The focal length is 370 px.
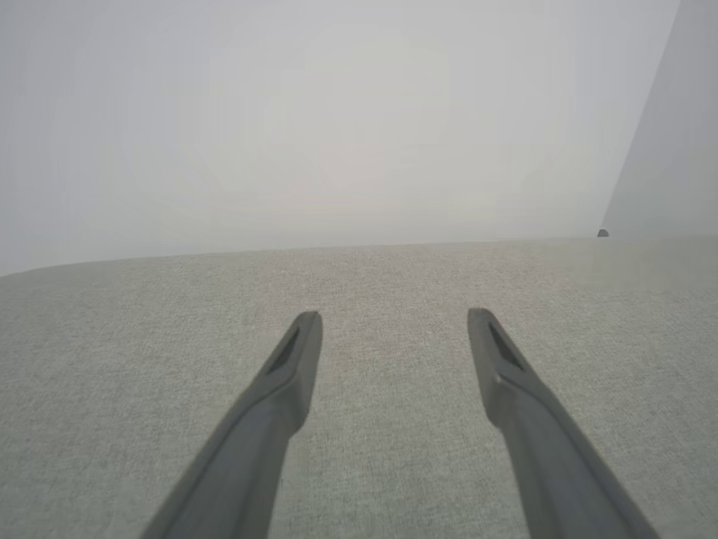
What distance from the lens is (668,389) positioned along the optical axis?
8.42 inches

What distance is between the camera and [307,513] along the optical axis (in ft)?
0.56

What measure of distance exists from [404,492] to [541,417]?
137mm

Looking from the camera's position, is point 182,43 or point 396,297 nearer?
point 396,297

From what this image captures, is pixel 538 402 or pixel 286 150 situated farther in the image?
pixel 286 150

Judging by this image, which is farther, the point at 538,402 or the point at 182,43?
the point at 182,43

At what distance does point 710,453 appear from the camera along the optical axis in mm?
177

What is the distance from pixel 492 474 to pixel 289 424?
0.15m

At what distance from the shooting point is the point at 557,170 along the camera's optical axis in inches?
24.29

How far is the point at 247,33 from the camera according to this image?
485 mm

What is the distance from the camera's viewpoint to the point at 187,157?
0.55 metres

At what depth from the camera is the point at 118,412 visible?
0.738 ft

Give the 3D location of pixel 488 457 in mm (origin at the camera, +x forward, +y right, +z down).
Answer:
(185, 70, 101)

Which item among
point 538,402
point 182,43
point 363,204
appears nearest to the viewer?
point 538,402

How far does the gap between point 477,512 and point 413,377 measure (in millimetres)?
87

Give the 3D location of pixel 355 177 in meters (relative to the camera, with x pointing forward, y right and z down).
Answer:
(0.587, -0.003, -0.145)

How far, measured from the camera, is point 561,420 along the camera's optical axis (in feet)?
0.21

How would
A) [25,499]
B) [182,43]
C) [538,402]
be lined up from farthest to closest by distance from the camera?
[182,43], [25,499], [538,402]

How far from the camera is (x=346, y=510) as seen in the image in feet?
0.56

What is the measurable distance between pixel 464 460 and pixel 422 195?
48.6 cm

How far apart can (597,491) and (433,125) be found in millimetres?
577

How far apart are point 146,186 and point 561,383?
1.903ft

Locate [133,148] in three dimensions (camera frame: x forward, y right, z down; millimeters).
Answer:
(532, -304, -164)
